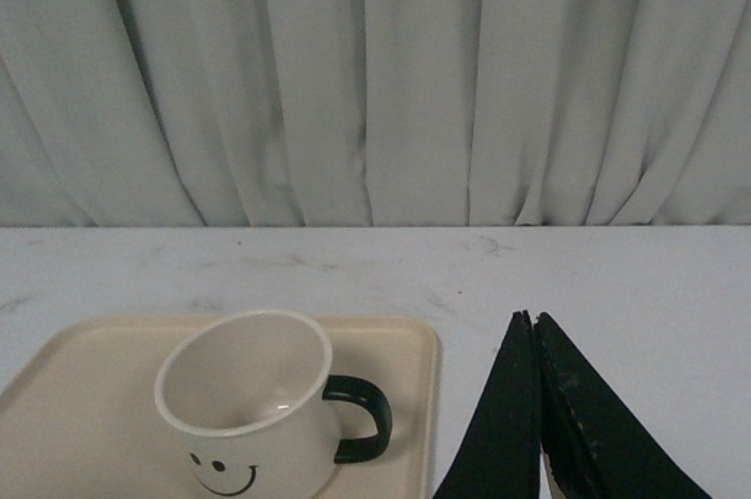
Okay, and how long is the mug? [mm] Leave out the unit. 113
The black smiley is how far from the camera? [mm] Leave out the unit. 280
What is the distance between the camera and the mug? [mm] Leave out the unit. 366
